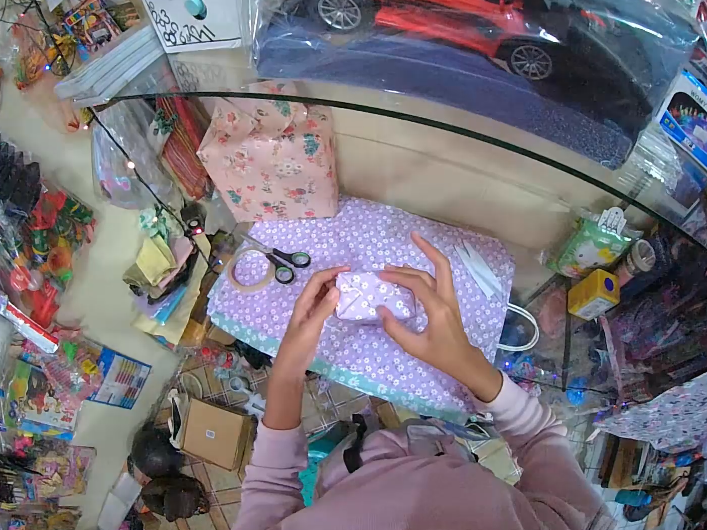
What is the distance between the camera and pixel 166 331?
0.889 m

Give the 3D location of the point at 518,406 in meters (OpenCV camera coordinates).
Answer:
(0.223, 0.189, 0.339)

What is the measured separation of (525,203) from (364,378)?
0.397m

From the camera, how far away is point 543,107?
122mm

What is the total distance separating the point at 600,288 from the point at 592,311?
0.239 ft

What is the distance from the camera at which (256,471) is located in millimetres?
356

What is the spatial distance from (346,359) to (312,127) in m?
0.361

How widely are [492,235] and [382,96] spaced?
496mm

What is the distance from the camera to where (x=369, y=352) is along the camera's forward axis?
482 mm

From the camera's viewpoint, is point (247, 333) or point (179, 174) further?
point (179, 174)

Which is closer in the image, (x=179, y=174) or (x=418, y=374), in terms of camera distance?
(x=418, y=374)

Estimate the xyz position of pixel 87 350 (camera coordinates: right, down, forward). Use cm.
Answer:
(-87.5, 29.6, 71.4)

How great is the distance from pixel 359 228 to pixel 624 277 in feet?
1.719

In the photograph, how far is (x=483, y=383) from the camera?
0.329m

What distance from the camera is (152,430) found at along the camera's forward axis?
3.476 ft

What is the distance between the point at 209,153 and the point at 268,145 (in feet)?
0.334

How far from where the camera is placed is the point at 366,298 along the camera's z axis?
0.348 metres

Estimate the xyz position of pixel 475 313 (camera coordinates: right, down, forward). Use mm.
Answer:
(212, 85, 505)

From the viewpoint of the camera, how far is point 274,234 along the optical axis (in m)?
0.595

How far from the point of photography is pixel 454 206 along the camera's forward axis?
558 mm
